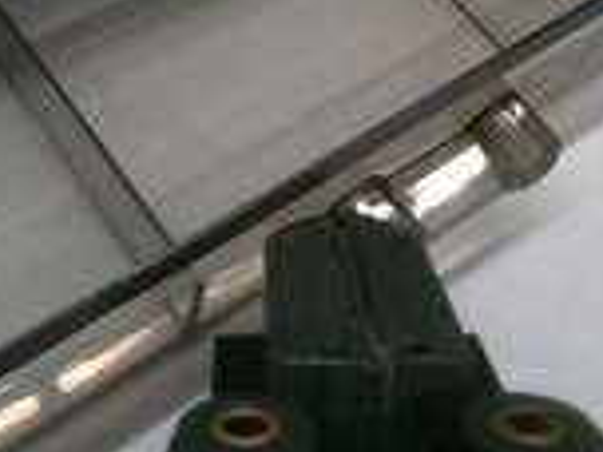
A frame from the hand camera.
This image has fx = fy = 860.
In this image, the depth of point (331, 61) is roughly fourteen centimetres.
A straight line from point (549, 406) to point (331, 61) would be eight centimetres long.
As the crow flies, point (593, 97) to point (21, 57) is nine centimetres.
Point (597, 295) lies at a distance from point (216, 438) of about eight centimetres.
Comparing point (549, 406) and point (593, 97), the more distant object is point (593, 97).
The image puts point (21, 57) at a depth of thirteen centimetres.
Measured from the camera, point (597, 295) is thirteen centimetres away.
